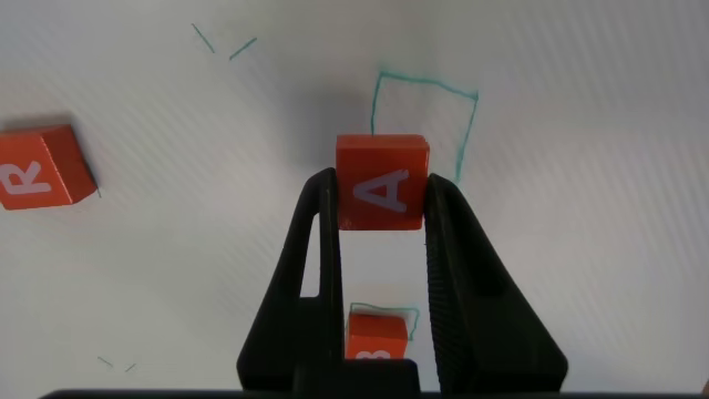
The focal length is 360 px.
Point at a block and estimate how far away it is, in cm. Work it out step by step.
Pixel: (382, 161)
Endpoints: (382, 135), (382, 229)
Apparent size = 229 − 135 = 94 px
Real size ≈ 3.1 cm
Depth = focal length × real size ÷ apparent size = 360 × 3.1 ÷ 94 = 11.9 cm
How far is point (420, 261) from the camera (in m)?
0.173
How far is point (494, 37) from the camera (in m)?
0.132
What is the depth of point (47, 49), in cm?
13.3
